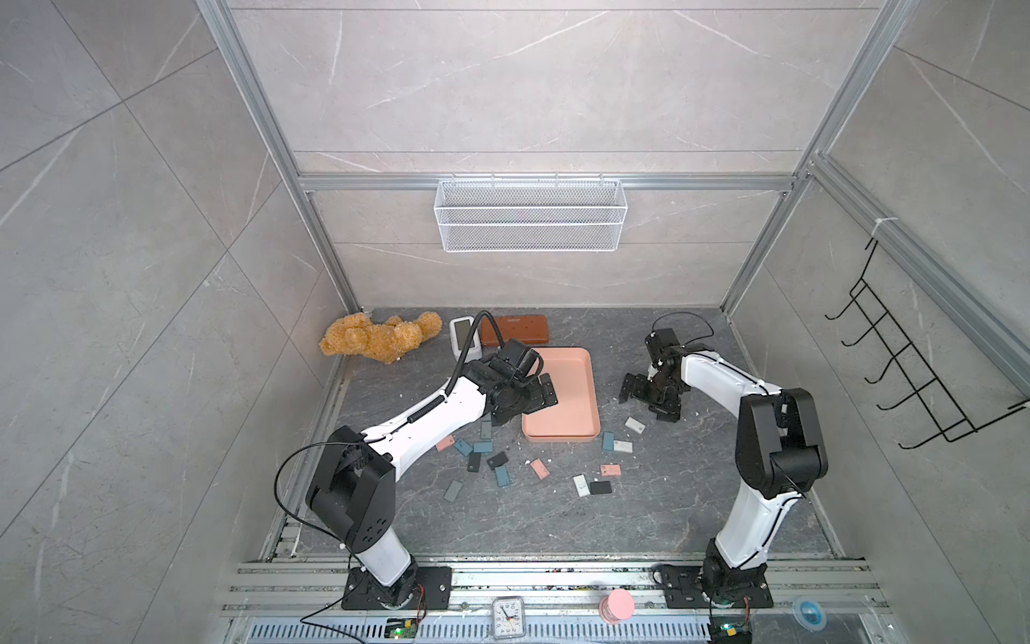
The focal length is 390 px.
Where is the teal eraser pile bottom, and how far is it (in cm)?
(502, 477), 88.9 cm
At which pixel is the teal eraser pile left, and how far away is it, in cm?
(461, 446), 93.3 cm
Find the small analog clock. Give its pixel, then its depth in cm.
(508, 614), 70.9 cm
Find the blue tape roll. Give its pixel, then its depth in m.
(809, 613), 0.734 m
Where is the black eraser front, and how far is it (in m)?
(596, 487), 0.887 m
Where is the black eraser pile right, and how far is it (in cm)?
(498, 460), 92.1 cm
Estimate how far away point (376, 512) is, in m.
0.454
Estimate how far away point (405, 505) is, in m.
0.860
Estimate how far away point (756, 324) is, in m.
1.145
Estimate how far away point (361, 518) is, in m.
0.441
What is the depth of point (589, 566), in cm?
79.0
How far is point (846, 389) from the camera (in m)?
0.842
